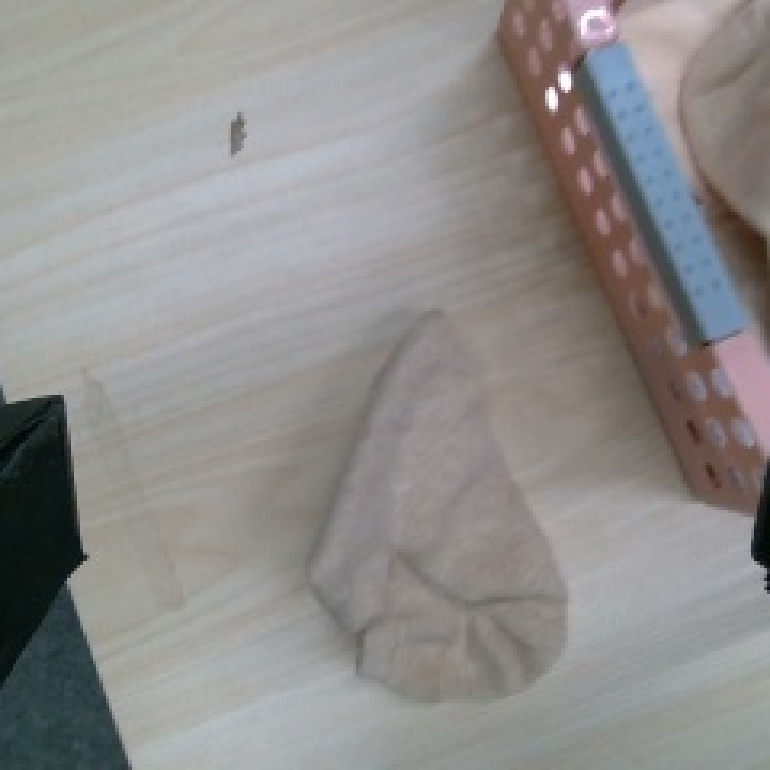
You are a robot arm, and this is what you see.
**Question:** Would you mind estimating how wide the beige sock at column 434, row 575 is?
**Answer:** Maybe 7.7 cm.

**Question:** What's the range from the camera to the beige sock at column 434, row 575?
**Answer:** It's 24.3 cm away.

